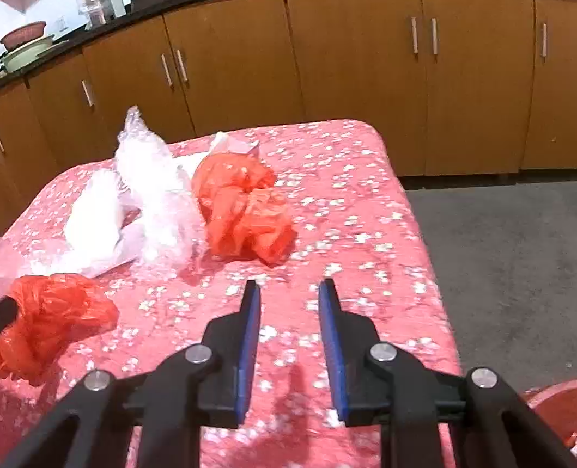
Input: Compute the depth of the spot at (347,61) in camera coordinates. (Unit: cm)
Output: Maybe 86.1 cm.
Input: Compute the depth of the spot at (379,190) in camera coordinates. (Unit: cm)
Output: Maybe 30.8 cm.
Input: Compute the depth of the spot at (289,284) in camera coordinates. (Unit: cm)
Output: Maybe 23.9 cm.
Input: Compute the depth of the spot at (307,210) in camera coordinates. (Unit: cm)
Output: Maybe 30.3 cm.
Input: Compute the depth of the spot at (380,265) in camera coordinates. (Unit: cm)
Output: Maybe 23.8 cm.
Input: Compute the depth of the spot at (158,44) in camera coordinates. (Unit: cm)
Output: Maybe 88.3 cm.
